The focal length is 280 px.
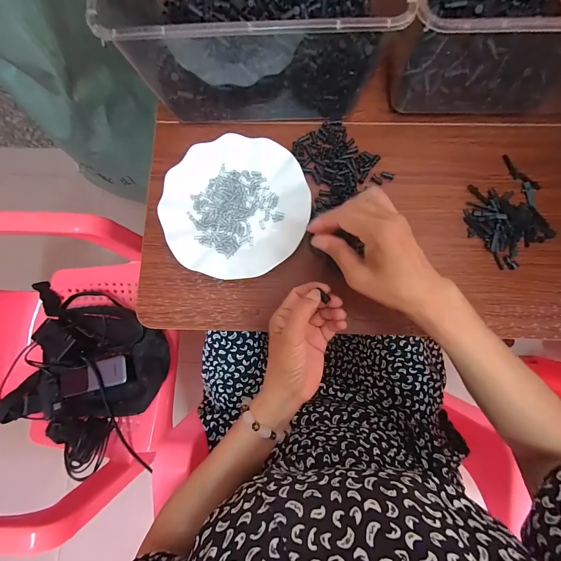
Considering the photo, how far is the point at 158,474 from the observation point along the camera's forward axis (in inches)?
14.56

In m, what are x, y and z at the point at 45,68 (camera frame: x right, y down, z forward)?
(-0.394, -0.355, 0.478)

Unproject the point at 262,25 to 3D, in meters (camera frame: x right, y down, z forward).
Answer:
(-0.016, -0.231, 0.258)

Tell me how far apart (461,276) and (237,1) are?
0.435 metres

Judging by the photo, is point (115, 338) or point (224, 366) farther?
point (115, 338)

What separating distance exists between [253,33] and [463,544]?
433 millimetres

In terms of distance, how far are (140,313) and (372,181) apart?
35.1 centimetres

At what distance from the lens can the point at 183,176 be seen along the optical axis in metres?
0.373

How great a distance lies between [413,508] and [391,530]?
25 mm

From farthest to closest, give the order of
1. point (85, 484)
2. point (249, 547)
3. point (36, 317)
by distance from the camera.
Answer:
point (36, 317)
point (85, 484)
point (249, 547)

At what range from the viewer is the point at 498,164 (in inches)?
15.16

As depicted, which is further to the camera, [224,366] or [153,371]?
[153,371]

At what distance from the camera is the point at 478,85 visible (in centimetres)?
34.3

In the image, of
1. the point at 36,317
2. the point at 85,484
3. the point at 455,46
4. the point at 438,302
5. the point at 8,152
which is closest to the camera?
the point at 438,302

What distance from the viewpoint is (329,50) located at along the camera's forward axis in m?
0.302

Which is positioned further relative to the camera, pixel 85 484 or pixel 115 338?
pixel 115 338

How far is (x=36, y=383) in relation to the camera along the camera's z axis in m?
0.570

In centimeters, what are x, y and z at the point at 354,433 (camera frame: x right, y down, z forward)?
(9.3, 19.3, 35.9)

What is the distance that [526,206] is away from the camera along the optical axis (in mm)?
370

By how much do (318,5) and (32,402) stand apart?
802 mm

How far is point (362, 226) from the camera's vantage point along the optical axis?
25.3 centimetres

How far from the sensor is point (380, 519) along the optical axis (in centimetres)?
19.6

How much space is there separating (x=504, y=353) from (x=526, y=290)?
14.1cm
